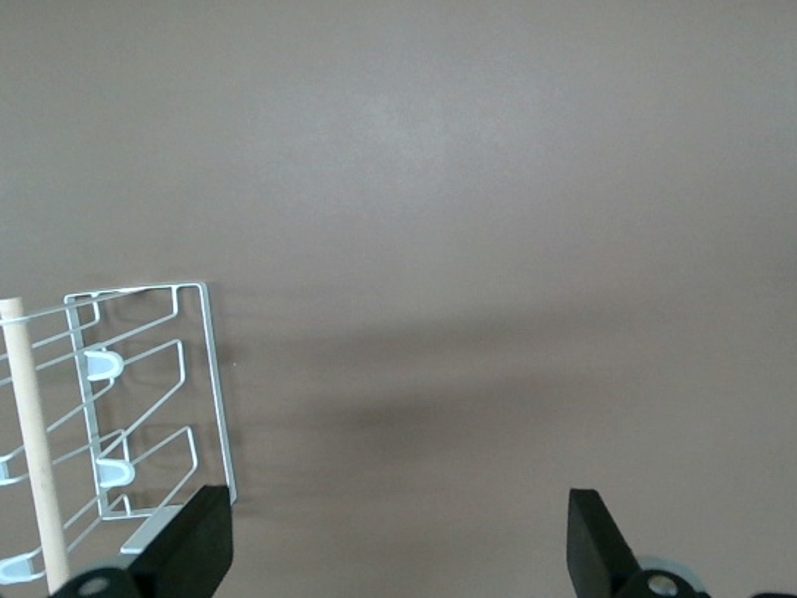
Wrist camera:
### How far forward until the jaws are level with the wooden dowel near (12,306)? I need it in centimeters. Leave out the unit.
21.3

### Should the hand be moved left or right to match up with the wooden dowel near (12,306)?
left

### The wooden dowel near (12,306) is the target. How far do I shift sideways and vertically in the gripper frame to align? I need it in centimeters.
27.4 to the left / 2.8 up

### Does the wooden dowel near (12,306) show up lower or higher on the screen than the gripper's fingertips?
higher

